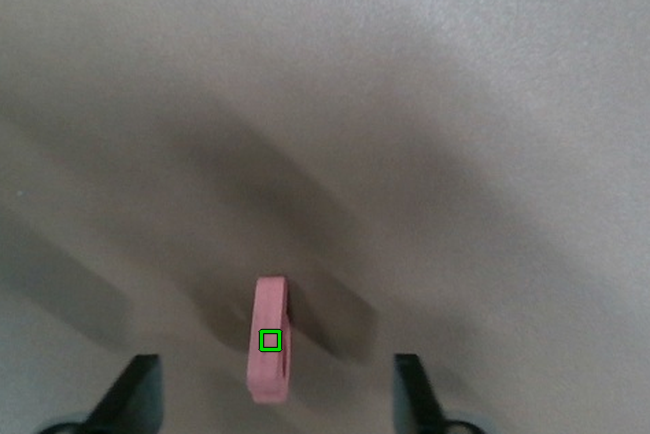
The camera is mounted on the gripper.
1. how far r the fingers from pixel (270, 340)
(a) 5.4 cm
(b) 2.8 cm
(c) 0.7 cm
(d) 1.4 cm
b
